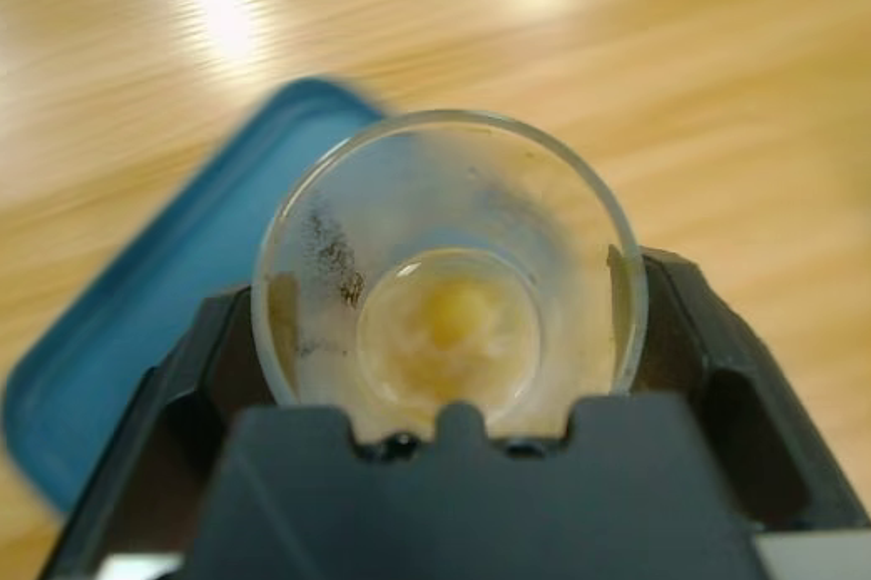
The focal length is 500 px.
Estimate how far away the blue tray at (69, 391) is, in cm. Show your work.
Real size ≈ 22.9 cm
Edges: (21, 465), (326, 80)
Apparent size = √((326 - 21)² + (465 - 80)²) = 491 px
Depth = focal length × real size / apparent size = 500 × 22.9 / 491 = 23.3 cm
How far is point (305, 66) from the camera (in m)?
0.259
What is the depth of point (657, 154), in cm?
24.6
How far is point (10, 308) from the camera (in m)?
0.239
